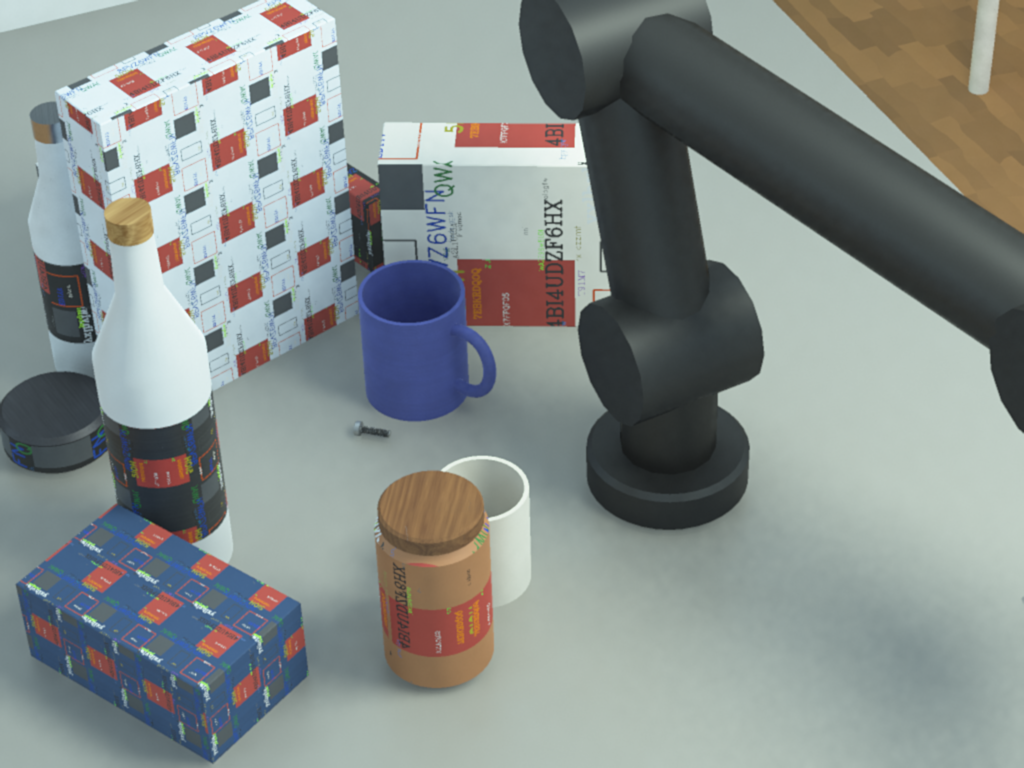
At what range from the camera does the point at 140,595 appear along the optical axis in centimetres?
162.6

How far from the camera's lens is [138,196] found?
1.74m

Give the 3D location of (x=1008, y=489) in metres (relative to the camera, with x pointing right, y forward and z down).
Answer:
(0.361, 1.788, 0.077)

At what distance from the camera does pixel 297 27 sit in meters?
1.78

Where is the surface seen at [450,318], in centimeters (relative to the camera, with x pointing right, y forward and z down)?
(-4.5, 181.4, -4.8)

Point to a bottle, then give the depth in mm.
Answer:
(158, 394), 1616 mm

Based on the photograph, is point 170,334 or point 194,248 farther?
point 194,248

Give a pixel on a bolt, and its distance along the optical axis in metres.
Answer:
(369, 430), 1.843 metres

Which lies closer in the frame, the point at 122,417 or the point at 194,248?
the point at 122,417

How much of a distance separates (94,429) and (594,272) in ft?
1.32

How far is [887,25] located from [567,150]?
6.019 feet

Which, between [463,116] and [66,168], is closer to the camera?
[66,168]

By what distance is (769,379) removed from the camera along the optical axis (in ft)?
6.20

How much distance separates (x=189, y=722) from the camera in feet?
5.23

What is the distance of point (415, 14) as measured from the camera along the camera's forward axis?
90.84 inches

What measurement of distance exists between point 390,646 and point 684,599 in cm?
21.4

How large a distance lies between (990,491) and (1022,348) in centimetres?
35.4

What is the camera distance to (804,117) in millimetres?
1543

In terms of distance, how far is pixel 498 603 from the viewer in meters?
1.71
